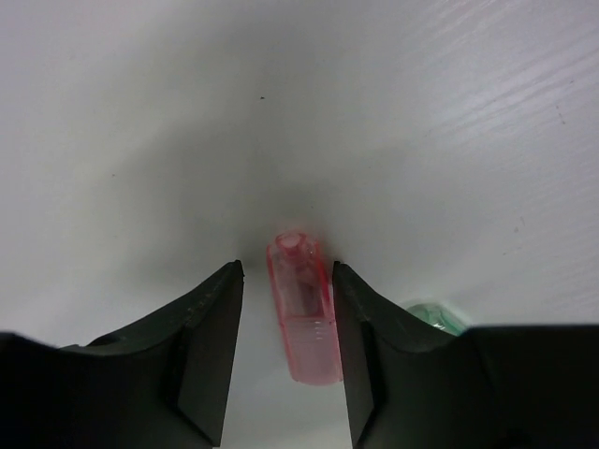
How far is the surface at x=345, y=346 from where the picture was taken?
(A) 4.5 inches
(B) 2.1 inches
A
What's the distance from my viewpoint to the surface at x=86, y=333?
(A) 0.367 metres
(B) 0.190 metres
B
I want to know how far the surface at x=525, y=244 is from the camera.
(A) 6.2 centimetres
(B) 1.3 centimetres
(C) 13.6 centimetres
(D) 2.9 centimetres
C
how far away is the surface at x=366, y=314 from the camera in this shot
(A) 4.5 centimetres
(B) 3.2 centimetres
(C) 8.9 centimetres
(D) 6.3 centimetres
C
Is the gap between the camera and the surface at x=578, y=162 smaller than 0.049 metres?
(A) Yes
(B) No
B
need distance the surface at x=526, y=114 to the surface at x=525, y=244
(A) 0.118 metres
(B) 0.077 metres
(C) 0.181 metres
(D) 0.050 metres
D
